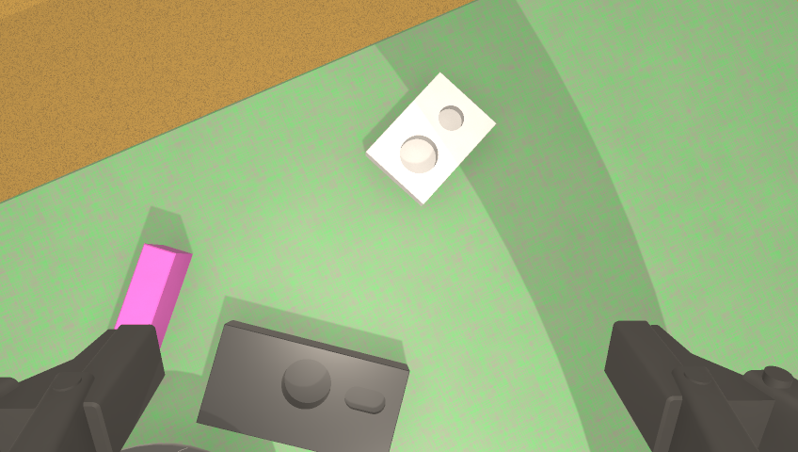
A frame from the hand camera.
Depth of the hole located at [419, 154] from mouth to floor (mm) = 13
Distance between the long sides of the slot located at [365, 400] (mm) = 17
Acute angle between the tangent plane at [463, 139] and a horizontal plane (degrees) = 0
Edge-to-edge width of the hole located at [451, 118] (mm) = 21
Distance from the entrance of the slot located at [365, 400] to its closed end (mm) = 5
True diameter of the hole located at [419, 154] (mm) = 31
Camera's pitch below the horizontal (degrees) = 84
